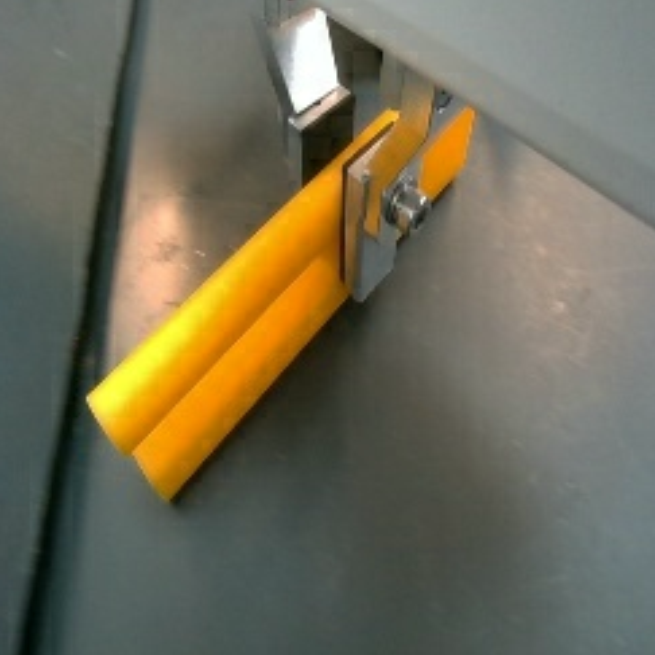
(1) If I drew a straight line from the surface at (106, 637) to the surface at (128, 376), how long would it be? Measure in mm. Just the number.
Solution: 56
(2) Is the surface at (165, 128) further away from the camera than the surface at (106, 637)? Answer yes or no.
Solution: yes
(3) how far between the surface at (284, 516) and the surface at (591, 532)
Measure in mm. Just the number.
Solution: 88
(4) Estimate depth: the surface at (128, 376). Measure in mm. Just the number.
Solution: 105
